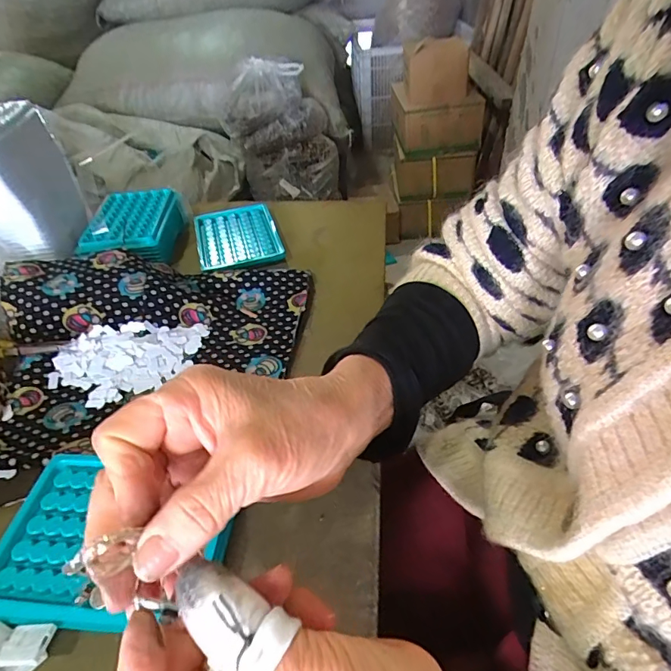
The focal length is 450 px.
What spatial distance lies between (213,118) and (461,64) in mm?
993

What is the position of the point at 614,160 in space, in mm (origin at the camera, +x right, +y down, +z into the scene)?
(132, -83, 214)

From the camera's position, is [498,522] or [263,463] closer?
[263,463]

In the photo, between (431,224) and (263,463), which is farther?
(431,224)

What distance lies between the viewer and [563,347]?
0.227 metres

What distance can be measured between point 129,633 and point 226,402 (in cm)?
8.9

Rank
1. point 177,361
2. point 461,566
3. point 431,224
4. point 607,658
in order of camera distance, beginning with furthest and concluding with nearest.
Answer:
point 431,224, point 177,361, point 461,566, point 607,658

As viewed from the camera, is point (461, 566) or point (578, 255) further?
point (461, 566)

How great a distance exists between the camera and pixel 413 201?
1.771 meters

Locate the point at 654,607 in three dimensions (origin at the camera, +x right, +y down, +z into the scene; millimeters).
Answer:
(118, 100, 167)

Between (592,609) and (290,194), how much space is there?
1549 millimetres

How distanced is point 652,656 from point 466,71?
1.961m

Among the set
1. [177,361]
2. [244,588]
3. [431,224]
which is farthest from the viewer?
[431,224]

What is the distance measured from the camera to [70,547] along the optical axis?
274 mm

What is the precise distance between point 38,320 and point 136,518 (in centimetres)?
32.8

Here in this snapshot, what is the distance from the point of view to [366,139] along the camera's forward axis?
2604 millimetres

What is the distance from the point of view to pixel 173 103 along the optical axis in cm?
176.3

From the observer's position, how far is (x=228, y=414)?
19.0 centimetres

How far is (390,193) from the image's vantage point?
1918 millimetres

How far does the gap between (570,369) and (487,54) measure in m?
2.320

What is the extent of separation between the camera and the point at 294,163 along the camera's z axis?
5.103ft

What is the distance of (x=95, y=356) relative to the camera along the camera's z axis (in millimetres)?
416

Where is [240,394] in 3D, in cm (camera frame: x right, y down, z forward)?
(-4.1, 2.5, 19.6)
